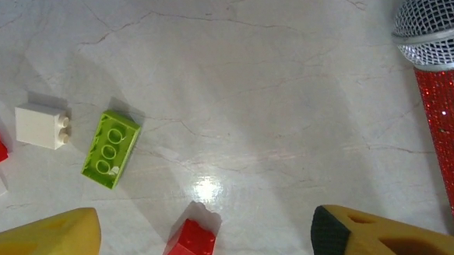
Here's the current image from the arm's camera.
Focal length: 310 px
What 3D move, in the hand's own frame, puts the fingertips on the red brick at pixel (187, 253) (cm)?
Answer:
Left 1.3 cm, down 14.0 cm and forward 10.0 cm.
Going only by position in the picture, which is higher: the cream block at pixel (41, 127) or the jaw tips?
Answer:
The cream block at pixel (41, 127).
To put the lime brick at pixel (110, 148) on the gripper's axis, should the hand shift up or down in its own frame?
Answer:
Down.
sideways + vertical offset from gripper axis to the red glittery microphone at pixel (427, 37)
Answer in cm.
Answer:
Right 11.7 cm and up 3.6 cm.
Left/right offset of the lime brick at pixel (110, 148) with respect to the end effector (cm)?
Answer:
Left 7.8 cm.
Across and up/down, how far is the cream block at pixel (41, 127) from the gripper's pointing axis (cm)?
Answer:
Left 13.7 cm and down 5.5 cm.
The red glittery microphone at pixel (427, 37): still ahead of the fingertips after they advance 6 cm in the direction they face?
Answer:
Yes.
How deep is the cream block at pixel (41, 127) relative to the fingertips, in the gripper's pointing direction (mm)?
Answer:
154 mm.
